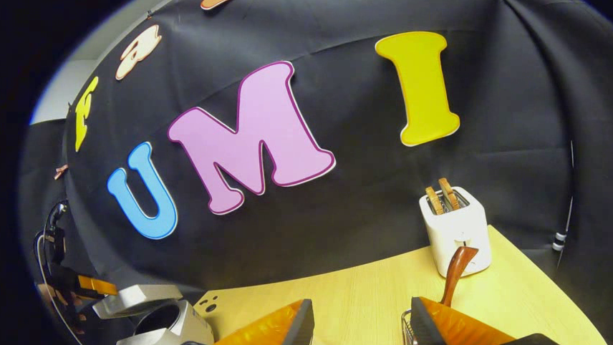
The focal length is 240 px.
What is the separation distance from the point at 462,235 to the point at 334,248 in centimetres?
35.8

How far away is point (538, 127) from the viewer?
1.160 feet

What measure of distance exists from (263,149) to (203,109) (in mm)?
193

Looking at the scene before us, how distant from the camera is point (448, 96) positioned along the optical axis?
0.435 meters

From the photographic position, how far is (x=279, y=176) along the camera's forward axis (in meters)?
0.517

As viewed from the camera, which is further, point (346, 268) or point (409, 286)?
point (346, 268)

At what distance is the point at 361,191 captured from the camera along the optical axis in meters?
0.537

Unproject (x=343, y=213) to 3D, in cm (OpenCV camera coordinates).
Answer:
(9.2, 11.7, 56.3)

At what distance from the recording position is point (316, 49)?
0.437 metres

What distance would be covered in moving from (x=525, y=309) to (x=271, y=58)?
758 millimetres

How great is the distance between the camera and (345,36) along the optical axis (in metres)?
0.421

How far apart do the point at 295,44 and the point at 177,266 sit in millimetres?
855

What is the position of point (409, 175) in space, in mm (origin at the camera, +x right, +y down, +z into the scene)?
(249, 2, 519)

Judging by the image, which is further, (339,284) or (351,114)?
(339,284)

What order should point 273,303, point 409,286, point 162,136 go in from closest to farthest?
point 409,286 < point 162,136 < point 273,303

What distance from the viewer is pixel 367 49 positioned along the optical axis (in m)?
0.421

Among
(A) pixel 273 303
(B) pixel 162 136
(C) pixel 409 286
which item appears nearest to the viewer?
(C) pixel 409 286

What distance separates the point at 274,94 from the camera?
0.463 metres

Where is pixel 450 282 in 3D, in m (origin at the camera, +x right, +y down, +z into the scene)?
(0.183, 0.159, 0.221)

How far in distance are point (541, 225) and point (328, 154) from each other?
671 mm

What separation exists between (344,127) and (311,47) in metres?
0.220

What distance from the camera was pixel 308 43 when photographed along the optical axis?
0.436 m

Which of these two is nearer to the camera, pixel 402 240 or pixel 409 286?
pixel 409 286
